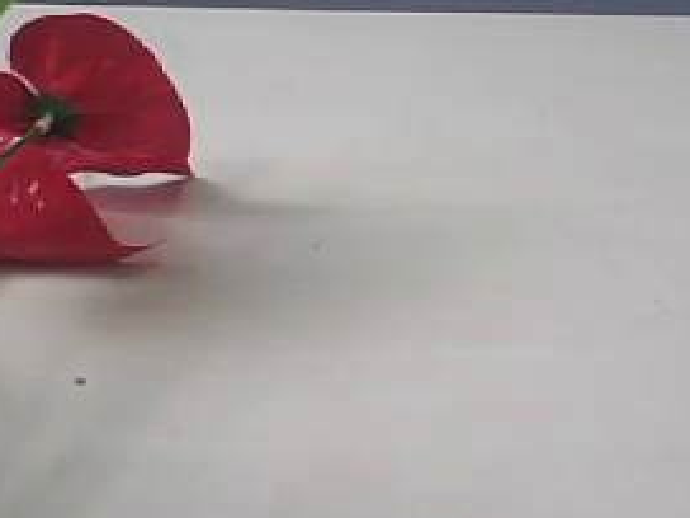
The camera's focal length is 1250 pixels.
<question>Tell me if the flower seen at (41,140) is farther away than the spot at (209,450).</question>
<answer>Yes</answer>
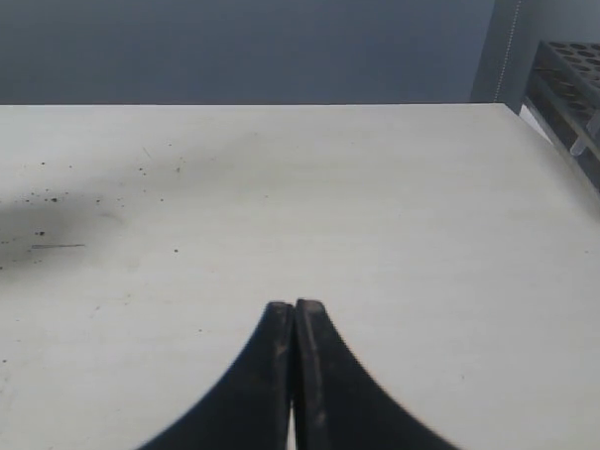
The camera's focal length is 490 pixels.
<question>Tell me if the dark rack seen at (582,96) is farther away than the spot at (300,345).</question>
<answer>Yes</answer>
